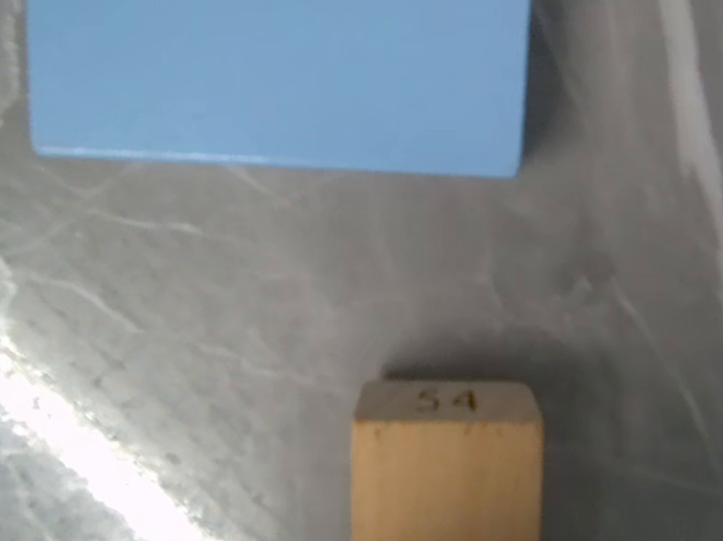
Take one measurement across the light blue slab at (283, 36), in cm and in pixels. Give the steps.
Actual size ~ 6.1 cm
Endpoints: (27, 24), (526, 49)
Size in the image = sqrt((526 - 27)**2 + (49 - 24)**2) = 500 px
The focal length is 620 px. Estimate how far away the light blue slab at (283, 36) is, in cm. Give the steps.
Depth = focal length * actual size / size in the image = 620 * 6.1 / 500 = 7.6 cm
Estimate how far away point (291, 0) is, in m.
0.076
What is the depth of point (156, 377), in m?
0.096
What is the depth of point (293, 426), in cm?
9.7
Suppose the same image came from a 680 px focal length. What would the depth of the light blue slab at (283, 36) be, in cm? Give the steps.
Depth = focal length * actual size / size in the image = 680 * 6.1 / 500 = 8.3 cm
